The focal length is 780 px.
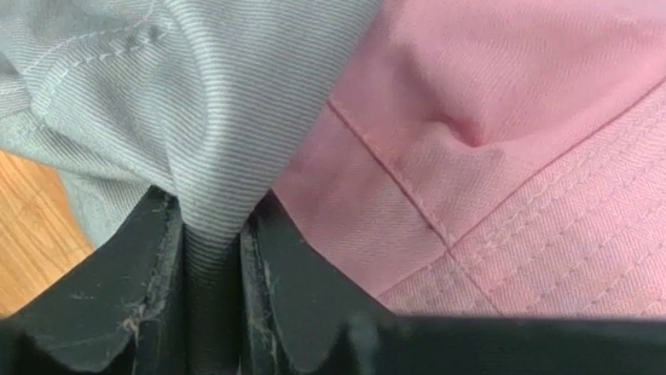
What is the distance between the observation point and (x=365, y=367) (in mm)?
35

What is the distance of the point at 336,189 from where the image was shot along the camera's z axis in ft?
0.55

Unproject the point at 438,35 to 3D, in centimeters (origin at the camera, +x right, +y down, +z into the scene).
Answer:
(2.1, -3.1, 16.2)

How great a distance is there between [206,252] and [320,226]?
0.161ft

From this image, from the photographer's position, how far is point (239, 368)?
0.399 ft

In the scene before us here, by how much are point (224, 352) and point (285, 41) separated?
50 millimetres

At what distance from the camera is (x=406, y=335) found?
0.04 metres

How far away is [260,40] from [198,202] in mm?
27

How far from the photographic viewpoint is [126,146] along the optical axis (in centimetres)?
12.5

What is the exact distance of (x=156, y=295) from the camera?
3.51 inches

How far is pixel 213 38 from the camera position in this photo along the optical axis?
11.6 cm

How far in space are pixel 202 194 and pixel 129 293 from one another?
0.097ft

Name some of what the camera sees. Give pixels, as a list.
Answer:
- pink hat (583, 128)

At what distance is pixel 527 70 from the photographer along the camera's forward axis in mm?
169

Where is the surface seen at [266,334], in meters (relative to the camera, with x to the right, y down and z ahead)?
(-0.007, 0.015, 0.080)
